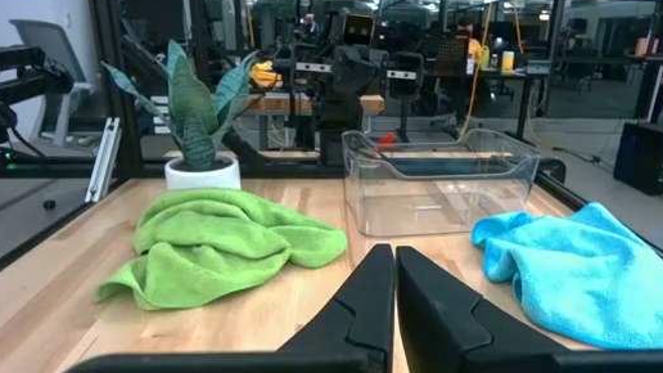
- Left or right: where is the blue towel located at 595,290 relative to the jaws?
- To bring the tool in line with the blue towel located at 595,290, nudge it right.
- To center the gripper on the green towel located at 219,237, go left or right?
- To center on the green towel located at 219,237, the arm must translate left.
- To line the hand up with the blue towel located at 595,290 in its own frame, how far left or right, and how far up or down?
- To line the gripper up with the blue towel located at 595,290 in its own frame, it should move 21.4 cm right and 17.5 cm down.
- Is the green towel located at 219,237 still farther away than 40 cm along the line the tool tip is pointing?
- No.
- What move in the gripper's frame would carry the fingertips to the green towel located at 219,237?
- In gripper coordinates, the offset from the fingertips to the green towel located at 219,237 is 16.4 cm left, 14.1 cm down and 29.7 cm forward.
